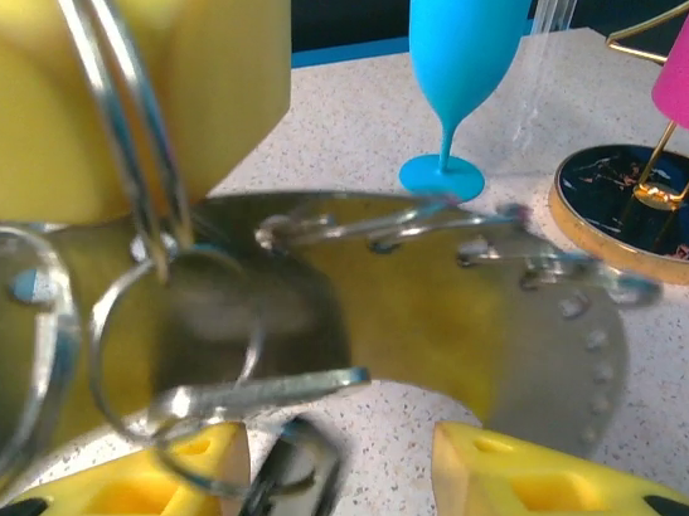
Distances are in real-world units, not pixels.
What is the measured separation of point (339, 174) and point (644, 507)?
0.405 meters

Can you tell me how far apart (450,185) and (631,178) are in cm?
14.6

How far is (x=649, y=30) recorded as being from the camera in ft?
2.061

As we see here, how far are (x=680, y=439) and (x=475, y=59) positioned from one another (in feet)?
0.848

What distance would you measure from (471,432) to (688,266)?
0.333 m

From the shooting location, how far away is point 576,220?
0.375m

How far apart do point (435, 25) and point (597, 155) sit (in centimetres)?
20.3

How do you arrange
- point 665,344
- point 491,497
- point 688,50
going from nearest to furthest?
1. point 491,497
2. point 688,50
3. point 665,344

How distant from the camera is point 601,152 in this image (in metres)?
0.434

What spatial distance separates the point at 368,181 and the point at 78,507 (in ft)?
1.301

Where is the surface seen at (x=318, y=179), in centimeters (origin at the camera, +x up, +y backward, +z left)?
(7.1, -44.5, 2.4)

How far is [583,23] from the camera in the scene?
2.380 feet

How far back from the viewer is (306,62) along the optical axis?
643mm

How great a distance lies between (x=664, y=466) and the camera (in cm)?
25.7

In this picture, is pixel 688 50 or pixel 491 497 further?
pixel 688 50

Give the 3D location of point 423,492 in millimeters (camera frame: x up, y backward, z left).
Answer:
(-118, -247, -40)

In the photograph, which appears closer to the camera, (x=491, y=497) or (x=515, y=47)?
(x=491, y=497)

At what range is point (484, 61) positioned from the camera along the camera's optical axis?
334 millimetres

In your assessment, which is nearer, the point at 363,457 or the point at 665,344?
the point at 363,457

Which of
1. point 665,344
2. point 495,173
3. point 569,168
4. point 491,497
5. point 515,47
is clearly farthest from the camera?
point 495,173

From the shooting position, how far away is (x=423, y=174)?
0.443 m

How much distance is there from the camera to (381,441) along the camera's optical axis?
266mm

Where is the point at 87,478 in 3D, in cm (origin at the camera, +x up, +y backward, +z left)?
(-3.1, -6.8, 3.6)
